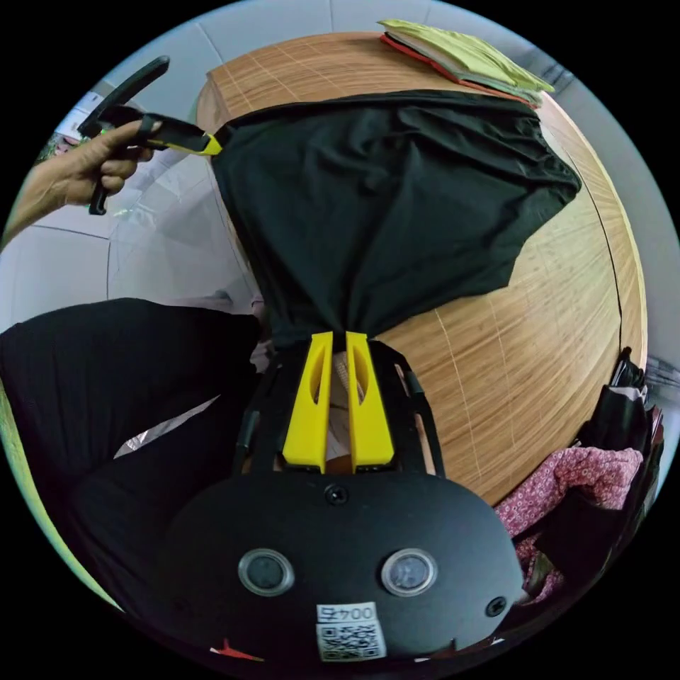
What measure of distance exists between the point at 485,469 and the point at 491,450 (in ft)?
0.114

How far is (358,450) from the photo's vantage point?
0.061 metres

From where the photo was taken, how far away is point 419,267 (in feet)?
0.533

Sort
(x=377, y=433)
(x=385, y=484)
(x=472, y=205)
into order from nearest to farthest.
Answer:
(x=385, y=484), (x=377, y=433), (x=472, y=205)

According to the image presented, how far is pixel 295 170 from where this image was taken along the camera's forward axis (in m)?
0.145

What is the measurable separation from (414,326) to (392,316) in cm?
2.5

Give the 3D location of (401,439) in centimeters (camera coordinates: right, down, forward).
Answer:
(2.1, 3.4, 6.3)

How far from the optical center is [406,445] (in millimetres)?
61

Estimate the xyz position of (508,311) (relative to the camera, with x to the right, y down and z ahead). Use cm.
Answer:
(18.5, -3.6, 17.0)

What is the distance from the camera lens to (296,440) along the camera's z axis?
2.49 inches

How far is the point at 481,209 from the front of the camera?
0.494ft

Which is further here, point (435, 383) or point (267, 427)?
point (435, 383)

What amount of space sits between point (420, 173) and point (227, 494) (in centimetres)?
26.4

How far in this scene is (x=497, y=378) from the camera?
18.1 cm

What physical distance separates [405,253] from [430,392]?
0.134 m

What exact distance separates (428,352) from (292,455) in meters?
0.155

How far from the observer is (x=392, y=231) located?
0.520 feet

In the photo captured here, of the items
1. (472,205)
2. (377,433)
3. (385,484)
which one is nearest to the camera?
(385,484)

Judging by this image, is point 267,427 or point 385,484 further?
point 267,427

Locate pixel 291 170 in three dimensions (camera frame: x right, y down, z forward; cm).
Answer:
(-4.9, -16.8, 14.5)

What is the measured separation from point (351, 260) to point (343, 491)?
164mm

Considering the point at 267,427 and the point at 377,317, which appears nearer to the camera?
the point at 267,427

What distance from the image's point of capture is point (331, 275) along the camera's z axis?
16.6 centimetres
